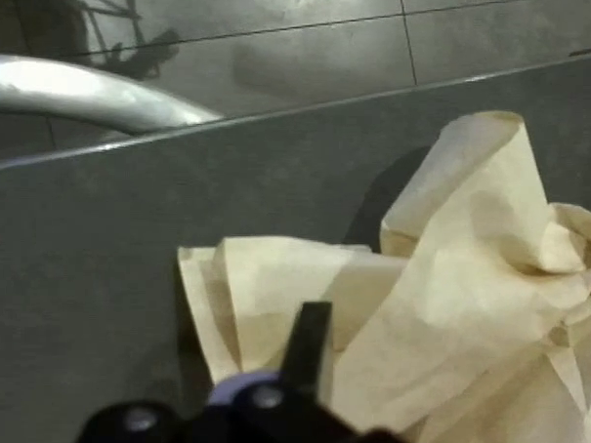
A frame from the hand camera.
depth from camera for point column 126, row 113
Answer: Roughly 0.316 m
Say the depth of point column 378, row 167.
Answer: Roughly 0.276 m
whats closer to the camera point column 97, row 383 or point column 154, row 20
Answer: Point column 97, row 383
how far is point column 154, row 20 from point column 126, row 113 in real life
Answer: Roughly 0.784 m
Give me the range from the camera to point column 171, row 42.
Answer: Roughly 1.063 m
